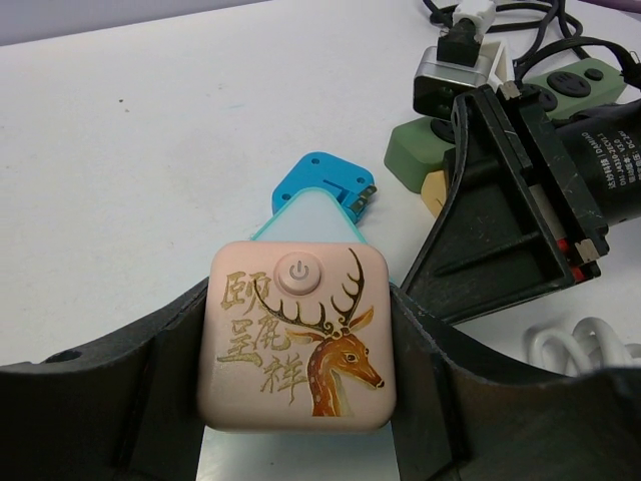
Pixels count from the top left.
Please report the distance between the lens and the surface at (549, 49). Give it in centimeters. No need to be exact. It's 38 centimeters away.
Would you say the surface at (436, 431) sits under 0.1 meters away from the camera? Yes
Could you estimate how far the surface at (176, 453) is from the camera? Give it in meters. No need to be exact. Approximately 0.10 meters.
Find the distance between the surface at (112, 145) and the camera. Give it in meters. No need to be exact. Looks like 0.30 meters.
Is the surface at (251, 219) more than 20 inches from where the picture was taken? No
